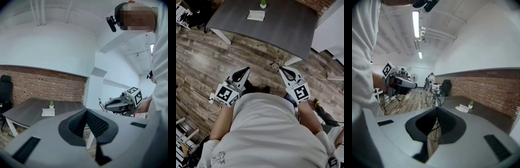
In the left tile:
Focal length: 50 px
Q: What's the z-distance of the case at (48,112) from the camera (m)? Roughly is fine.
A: 0.53 metres
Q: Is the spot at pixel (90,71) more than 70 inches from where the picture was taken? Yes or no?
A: no
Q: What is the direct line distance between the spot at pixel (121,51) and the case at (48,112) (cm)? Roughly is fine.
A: 326 centimetres
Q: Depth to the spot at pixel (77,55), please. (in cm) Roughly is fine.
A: 109 centimetres
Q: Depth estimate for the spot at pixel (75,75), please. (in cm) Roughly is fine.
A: 122 centimetres
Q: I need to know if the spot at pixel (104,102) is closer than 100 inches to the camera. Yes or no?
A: yes
